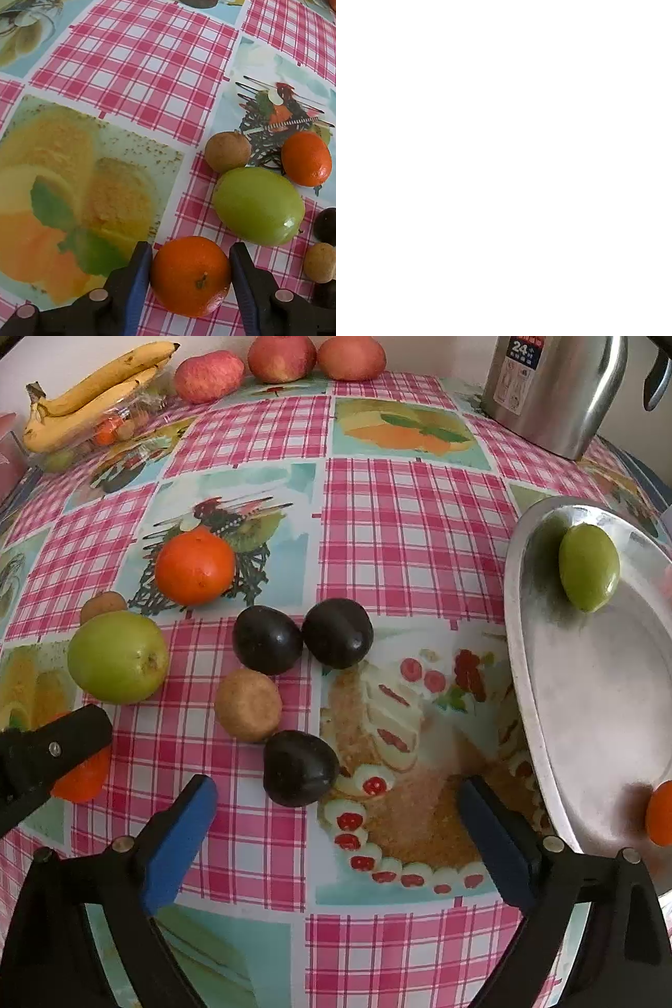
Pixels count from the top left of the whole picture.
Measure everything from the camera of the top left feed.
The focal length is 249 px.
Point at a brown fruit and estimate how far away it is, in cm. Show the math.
Position in the image: (228, 150)
Opposite edges: (204, 159), (249, 142)
Apparent size = sqrt((249 - 204)**2 + (159 - 142)**2) = 48 px
Physical size ~ 2.7 cm
Depth = focal length * physical size / apparent size = 249 * 2.7 / 48 = 14.0 cm
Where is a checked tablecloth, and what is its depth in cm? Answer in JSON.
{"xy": [126, 52], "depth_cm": 15.5}
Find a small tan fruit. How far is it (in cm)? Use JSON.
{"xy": [321, 261], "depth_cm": 13.2}
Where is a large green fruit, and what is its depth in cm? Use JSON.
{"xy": [258, 206], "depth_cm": 11.4}
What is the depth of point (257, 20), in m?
0.19
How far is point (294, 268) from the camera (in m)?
0.15
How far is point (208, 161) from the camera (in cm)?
13.7
